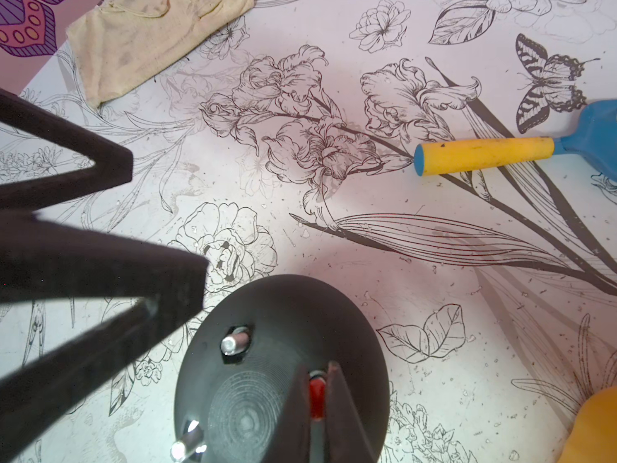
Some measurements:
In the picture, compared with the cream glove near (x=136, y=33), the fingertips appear lower.
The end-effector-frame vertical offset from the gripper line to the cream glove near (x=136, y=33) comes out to 126 mm up.
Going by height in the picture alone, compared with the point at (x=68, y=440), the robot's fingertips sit higher.
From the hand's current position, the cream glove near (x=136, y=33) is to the left.
